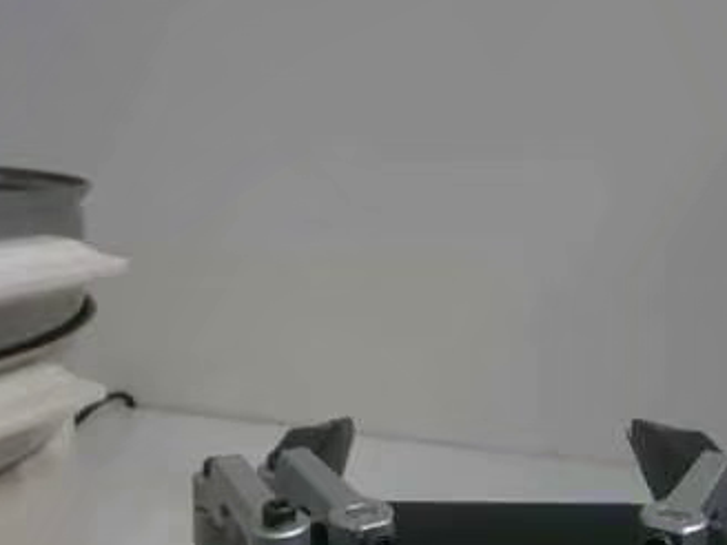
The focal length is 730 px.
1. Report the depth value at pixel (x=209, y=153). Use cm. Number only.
65
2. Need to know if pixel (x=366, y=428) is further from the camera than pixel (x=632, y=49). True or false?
true
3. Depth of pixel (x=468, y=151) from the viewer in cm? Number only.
59
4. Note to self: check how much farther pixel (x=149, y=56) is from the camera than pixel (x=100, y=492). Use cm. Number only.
12
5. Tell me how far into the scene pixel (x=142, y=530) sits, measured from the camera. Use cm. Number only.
49
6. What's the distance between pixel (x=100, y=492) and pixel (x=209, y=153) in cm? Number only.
29
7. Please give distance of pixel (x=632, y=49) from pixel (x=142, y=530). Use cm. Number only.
49
